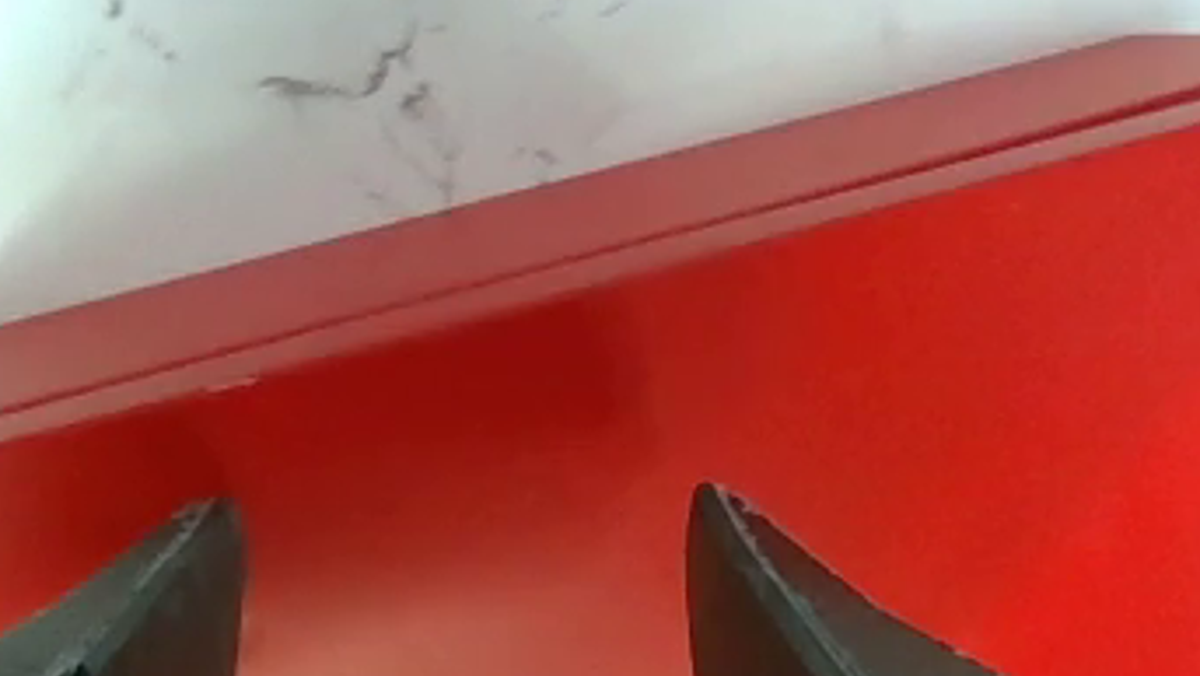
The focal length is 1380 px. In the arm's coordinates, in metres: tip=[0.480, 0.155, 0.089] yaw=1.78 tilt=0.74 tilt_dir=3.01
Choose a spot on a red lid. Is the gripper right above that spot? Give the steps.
Red lid: pixel (1012, 432)
Going straight down, the gripper lands at: (429, 505)
Error right in the picture: about 0.079 m
Error up in the picture: about 0.004 m
Picture right, in the arm's axes = (cos(yaw), sin(yaw)) = (cos(1.78), sin(1.78)) = (-0.208, 0.978)
Picture up, in the arm's axes = (-sin(yaw), cos(yaw)) = (-0.978, -0.208)
Move = error right * picture right + error up * picture up = 0.079 * (-0.208, 0.978) + 0.004 * (-0.978, -0.208) = (-0.020, 0.076) m
Goal = tip + move = (0.480, 0.155) + (-0.020, 0.076) = (0.460, 0.231) m
Distance to move = sqrt((-0.020)^2 + 0.076^2) = 0.079 m
Lined up (within 0.02 m)? 0.079 >= 0.02, so no
